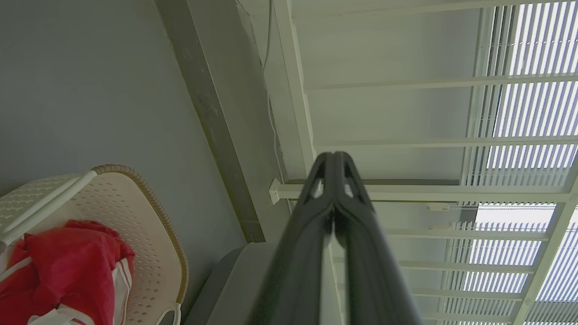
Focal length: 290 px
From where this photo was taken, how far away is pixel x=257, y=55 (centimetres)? 98.2 cm
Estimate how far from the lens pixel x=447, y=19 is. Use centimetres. 74.2 cm
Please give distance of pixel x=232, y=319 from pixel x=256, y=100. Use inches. 25.0 in
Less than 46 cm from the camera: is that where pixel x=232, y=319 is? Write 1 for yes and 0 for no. 0
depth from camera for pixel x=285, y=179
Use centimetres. 126.3 cm
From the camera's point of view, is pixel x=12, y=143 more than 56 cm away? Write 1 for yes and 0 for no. 0
